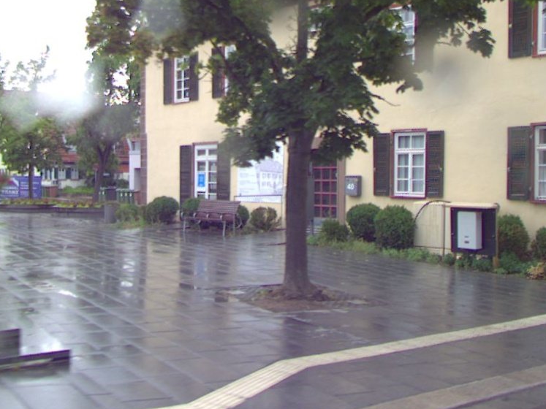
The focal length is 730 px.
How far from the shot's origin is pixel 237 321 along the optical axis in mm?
8597

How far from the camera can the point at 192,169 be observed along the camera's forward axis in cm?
2423

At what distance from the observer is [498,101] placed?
1666 centimetres

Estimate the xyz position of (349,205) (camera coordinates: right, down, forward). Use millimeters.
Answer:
(1921, 24, 19630)

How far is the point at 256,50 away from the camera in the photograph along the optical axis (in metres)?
9.81

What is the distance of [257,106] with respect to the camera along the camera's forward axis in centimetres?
898

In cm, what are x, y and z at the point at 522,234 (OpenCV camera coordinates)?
(487, 59, 1554)

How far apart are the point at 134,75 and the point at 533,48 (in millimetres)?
19783

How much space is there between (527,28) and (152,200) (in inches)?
504

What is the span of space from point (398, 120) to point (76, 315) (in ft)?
38.9

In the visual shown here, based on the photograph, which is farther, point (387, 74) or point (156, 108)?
point (156, 108)

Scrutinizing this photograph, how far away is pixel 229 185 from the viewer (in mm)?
22873

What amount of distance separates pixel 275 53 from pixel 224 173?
42.6 feet

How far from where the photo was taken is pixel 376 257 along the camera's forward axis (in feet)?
56.5

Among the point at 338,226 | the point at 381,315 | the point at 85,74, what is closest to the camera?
the point at 381,315

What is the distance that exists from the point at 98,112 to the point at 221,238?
672 inches

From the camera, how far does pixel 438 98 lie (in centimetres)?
1768

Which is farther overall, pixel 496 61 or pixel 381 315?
pixel 496 61

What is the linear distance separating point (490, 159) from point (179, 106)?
11.3 meters

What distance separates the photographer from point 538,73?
16036 mm

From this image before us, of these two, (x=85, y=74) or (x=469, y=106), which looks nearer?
(x=469, y=106)

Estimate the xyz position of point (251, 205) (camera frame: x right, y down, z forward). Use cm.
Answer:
(-70, 3, 2226)

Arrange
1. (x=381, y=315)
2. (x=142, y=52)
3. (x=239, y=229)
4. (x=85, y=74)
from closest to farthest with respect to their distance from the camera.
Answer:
(x=381, y=315) < (x=142, y=52) < (x=239, y=229) < (x=85, y=74)
